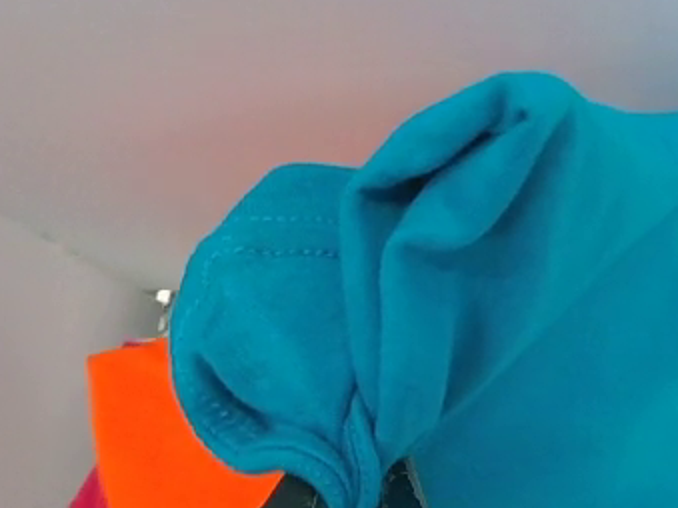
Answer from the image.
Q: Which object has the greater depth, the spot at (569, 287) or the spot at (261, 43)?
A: My answer is the spot at (261, 43).
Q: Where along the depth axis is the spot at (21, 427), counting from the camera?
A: It's about 0.412 metres away.
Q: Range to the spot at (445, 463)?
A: Estimated at 0.156 metres.
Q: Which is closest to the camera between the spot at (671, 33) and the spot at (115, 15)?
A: The spot at (671, 33) is the nearer one.
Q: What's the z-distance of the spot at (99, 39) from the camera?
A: Maybe 0.241 metres.
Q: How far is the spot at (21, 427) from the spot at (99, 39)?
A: Close to 0.249 metres.
